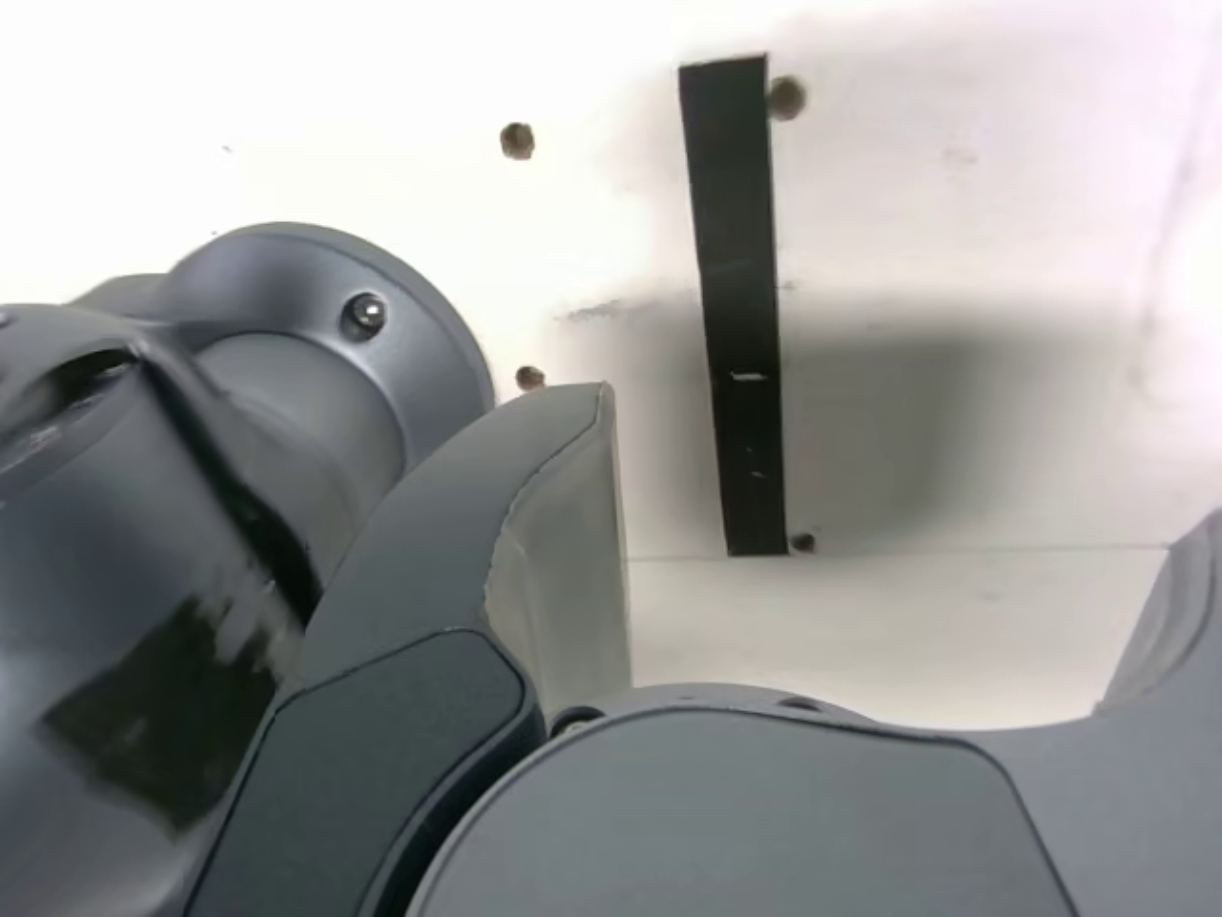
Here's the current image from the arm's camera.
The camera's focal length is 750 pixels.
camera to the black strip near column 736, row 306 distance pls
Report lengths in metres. Around 0.200 metres.
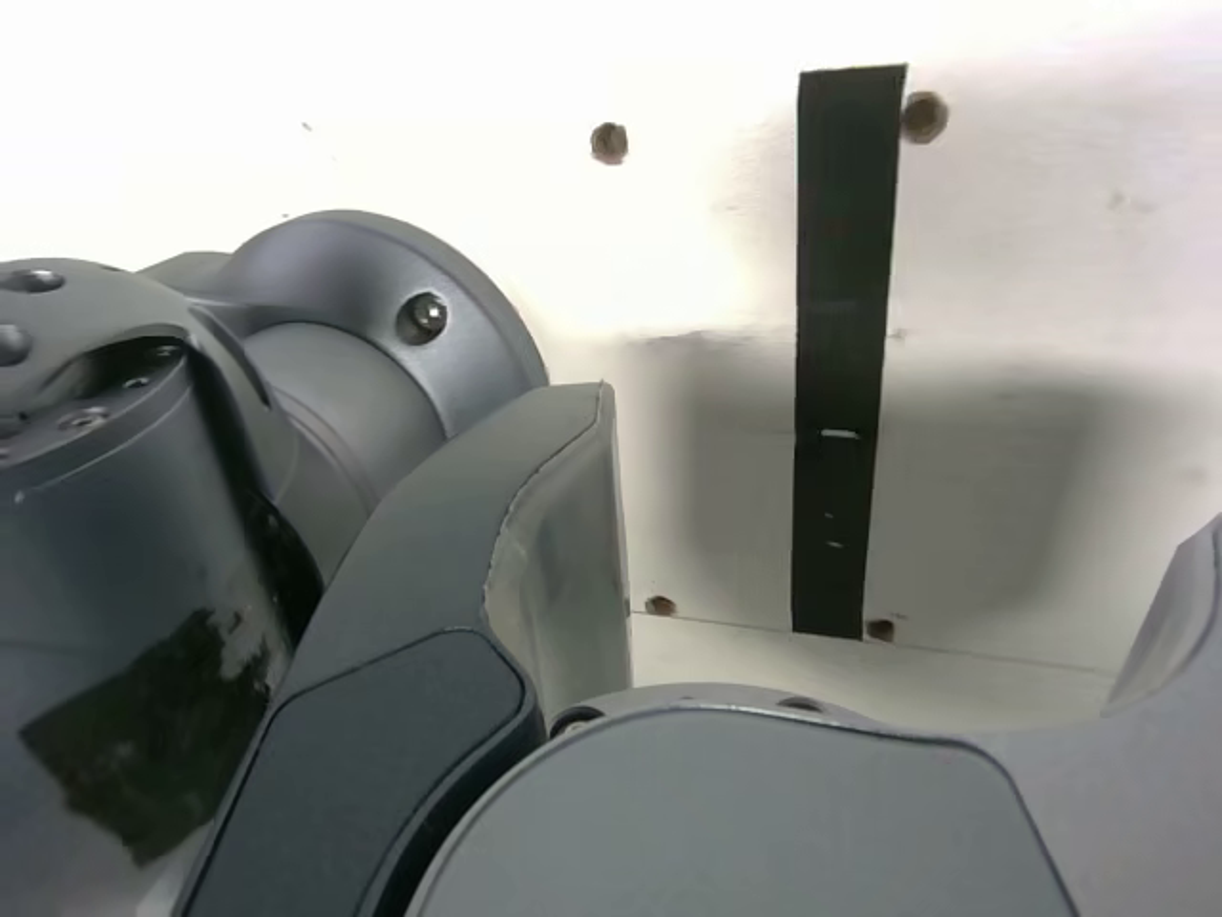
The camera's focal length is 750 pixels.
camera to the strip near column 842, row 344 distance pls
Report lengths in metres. Around 0.172 metres.
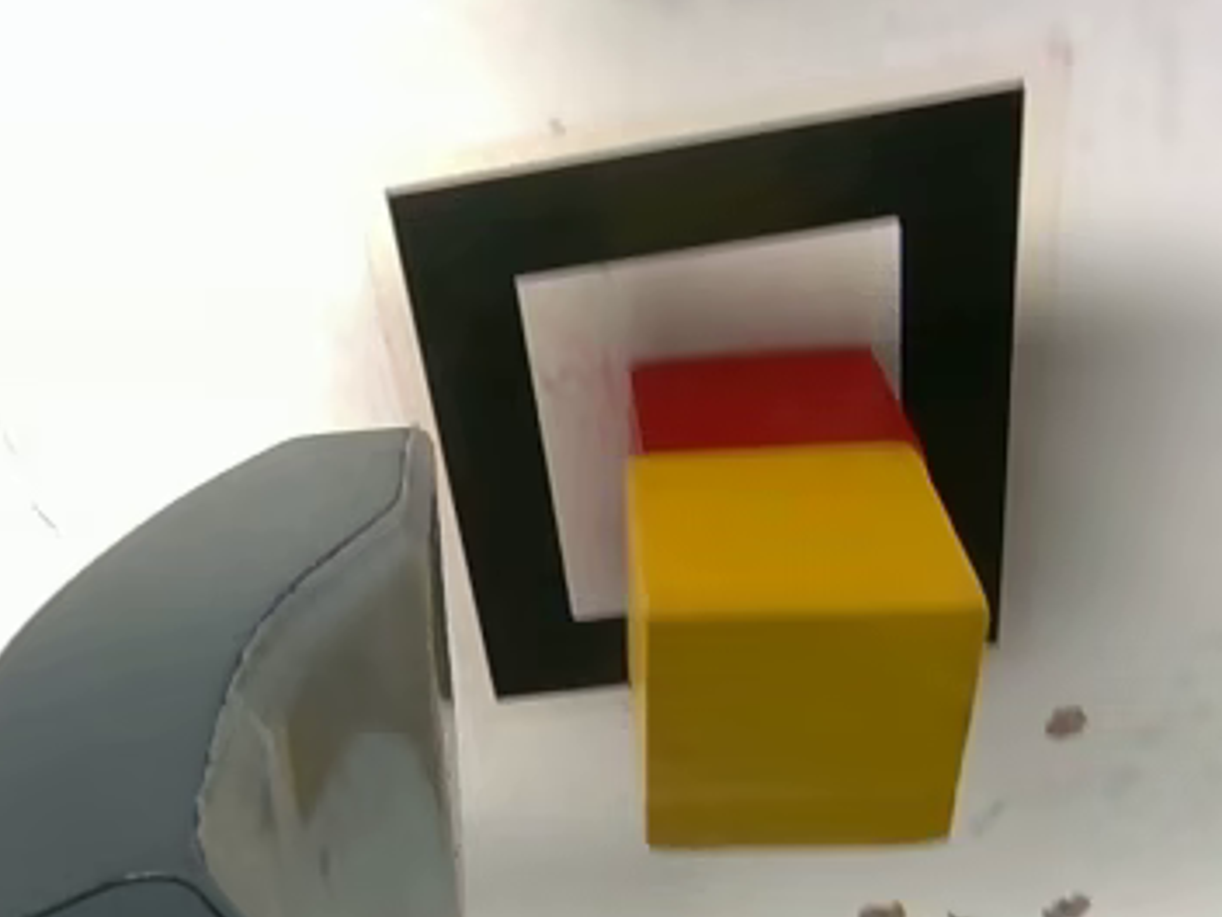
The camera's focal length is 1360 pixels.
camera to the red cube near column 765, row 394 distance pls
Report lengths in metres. Around 0.217 metres.
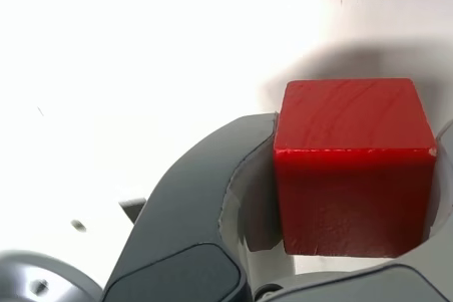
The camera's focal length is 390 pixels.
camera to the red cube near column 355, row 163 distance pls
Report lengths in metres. Around 0.095 metres.
